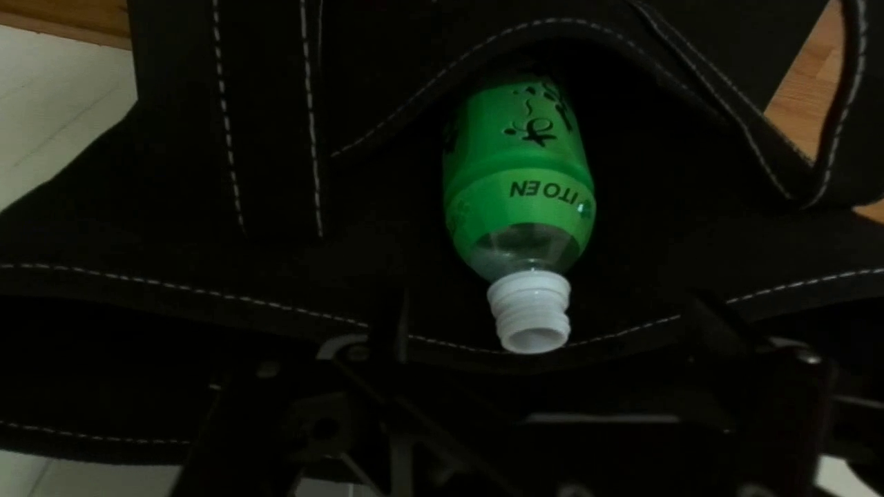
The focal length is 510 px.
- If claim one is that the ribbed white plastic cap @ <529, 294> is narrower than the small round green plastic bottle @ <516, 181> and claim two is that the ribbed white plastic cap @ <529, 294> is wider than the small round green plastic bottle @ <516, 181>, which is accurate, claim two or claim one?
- claim one
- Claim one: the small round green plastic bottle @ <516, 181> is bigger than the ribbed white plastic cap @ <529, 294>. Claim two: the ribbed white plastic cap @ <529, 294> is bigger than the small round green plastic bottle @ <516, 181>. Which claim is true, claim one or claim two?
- claim one
